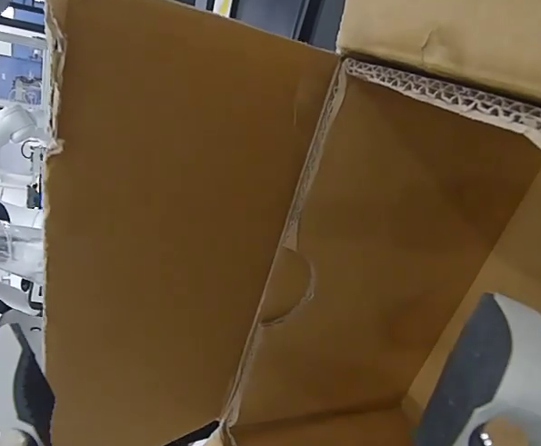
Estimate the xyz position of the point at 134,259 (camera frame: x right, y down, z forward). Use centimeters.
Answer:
(-5.8, 1.7, 18.4)

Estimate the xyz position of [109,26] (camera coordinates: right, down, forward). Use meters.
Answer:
(-0.051, -0.061, 0.144)

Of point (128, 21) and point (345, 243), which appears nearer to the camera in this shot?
point (128, 21)

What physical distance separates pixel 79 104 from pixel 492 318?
0.138m

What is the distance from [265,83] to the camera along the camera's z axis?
0.179 metres

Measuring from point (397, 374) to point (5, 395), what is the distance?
0.272 meters

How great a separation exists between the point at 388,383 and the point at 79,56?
0.905ft

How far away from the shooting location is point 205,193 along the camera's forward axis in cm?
18.7

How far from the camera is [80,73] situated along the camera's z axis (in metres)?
0.145

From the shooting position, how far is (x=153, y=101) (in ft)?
0.527

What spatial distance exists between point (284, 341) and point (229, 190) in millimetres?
98

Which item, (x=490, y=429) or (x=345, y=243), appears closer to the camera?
(x=490, y=429)

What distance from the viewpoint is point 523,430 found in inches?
2.73

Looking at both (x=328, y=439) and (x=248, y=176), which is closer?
(x=248, y=176)

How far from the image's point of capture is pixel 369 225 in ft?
0.749

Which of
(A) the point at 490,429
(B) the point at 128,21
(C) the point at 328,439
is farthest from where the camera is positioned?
(C) the point at 328,439

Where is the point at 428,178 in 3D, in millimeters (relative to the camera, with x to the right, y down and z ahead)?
(80, -21, 229)

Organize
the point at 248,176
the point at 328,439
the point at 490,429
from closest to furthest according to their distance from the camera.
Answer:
the point at 490,429 < the point at 248,176 < the point at 328,439

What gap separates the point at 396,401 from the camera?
1.050 feet

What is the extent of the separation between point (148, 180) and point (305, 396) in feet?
0.584

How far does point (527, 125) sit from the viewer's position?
4.65 inches

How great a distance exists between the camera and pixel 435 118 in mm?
212

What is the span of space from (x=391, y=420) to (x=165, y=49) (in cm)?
28.1
